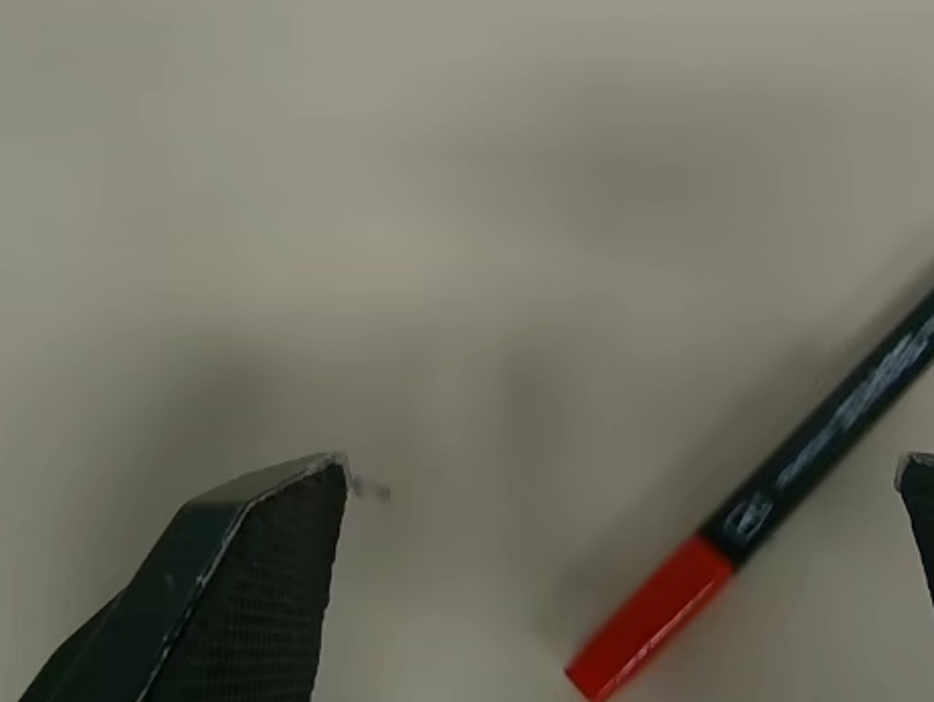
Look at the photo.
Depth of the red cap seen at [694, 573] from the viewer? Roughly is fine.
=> About 14 cm.
